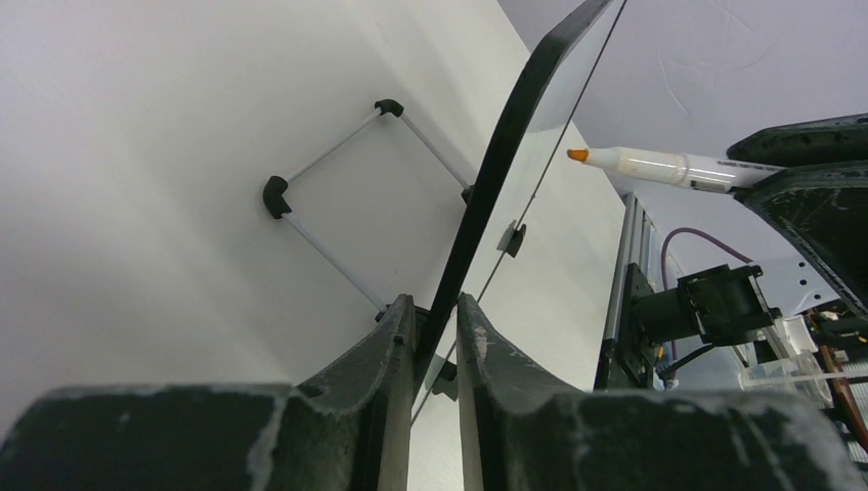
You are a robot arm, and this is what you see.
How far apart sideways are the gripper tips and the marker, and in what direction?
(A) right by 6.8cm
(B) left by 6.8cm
A
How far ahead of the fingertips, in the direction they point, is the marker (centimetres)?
1.3cm
